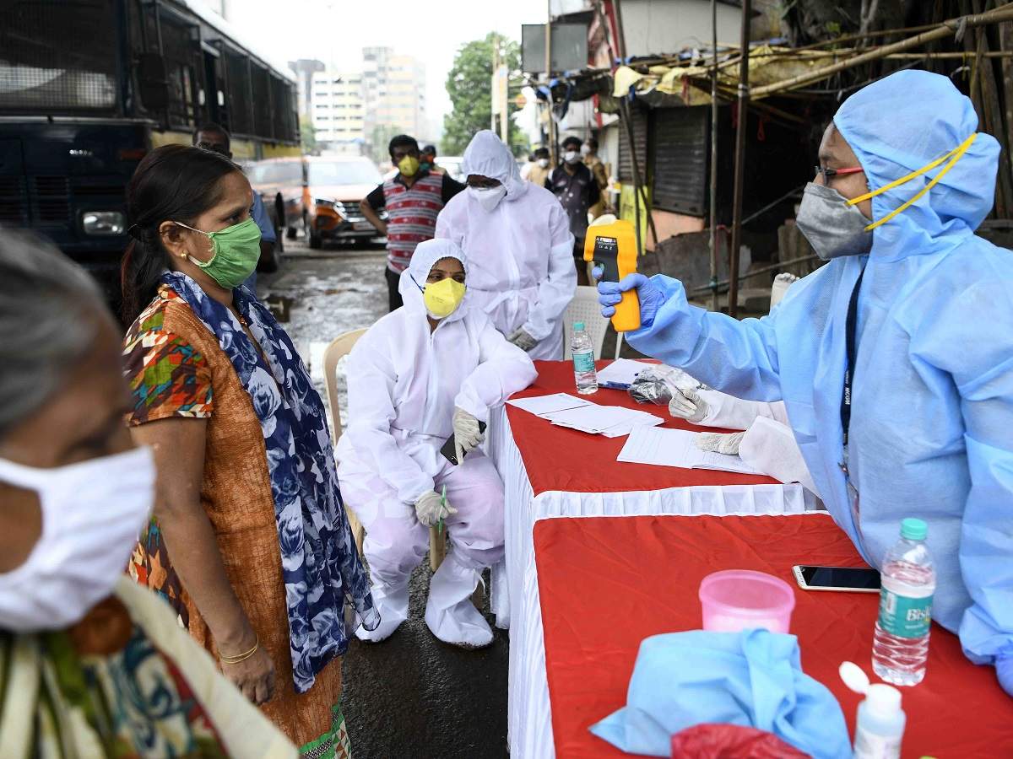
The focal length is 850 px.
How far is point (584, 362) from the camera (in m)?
3.312
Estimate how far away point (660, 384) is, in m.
3.141
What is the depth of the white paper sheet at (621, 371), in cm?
354.3
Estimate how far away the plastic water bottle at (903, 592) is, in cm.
136.7
